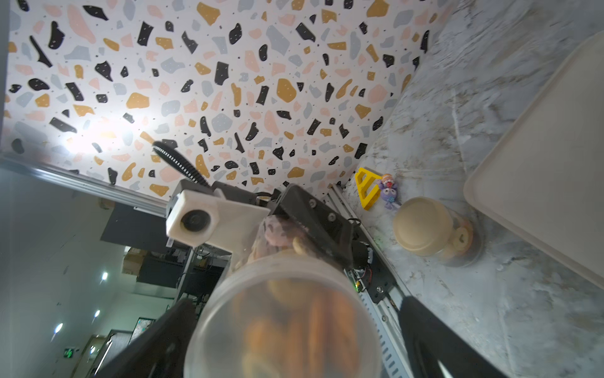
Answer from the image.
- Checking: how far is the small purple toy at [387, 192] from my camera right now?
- approx. 0.502 meters
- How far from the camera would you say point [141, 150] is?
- approx. 0.633 meters
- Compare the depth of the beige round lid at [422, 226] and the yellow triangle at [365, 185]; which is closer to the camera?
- the beige round lid
